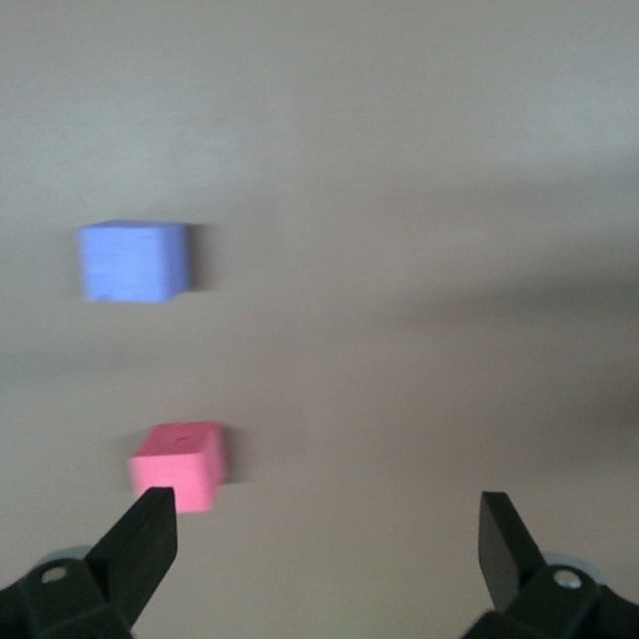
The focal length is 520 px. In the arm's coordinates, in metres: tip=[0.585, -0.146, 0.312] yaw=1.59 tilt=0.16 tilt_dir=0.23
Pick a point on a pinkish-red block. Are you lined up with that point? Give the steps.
Pinkish-red block: at (180, 455)
Going straight down, the gripper lands at: (337, 309)
Error right in the picture ≈ -0.140 m
Error up in the picture ≈ -0.114 m
Picture right, in the arm's axes = (cos(yaw), sin(yaw)) = (cos(1.59), sin(1.59)) = (-0.019, 1.000)
Picture up, in the arm's axes = (-sin(yaw), cos(yaw)) = (-1.000, -0.019)
Move = error right × picture right + error up × picture up = -0.140 × (-0.019, 1.000) + (-0.114) × (-1.000, -0.019) = (0.117, -0.138) m
New position = tip + move = (0.585, -0.146) + (0.117, -0.138) = (0.702, -0.284) m
Distance to move = √(0.117² + (-0.138)²) = 0.181 m
Lined up (within 0.02 m)? 0.181 ≥ 0.02, so no
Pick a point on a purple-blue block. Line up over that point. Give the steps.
Purple-blue block: at (133, 260)
Going straight down, the gripper lands at: (337, 309)
Error right in the picture ≈ -0.156 m
Error up in the picture ≈ 0.057 m
Picture right, in the arm's axes = (cos(yaw), sin(yaw)) = (cos(1.59), sin(1.59)) = (-0.019, 1.000)
Picture up, in the arm's axes = (-sin(yaw), cos(yaw)) = (-1.000, -0.019)
Move = error right × picture right + error up × picture up = -0.156 × (-0.019, 1.000) + 0.057 × (-1.000, -0.019) = (-0.054, -0.157) m
New position = tip + move = (0.585, -0.146) + (-0.054, -0.157) = (0.531, -0.303) m
Distance to move = √((-0.054)² + (-0.157)²) = 0.166 m
Lined up before the move (within 0.02 m)? 0.166 ≥ 0.02, so no
